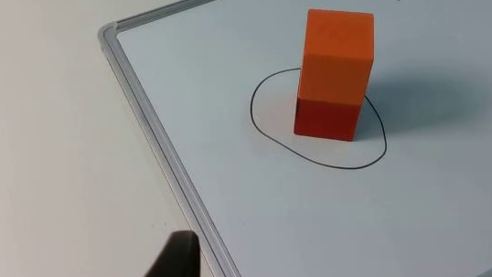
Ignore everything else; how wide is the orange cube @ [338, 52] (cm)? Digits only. 4.8
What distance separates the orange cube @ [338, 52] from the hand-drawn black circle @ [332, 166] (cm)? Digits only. 10.3
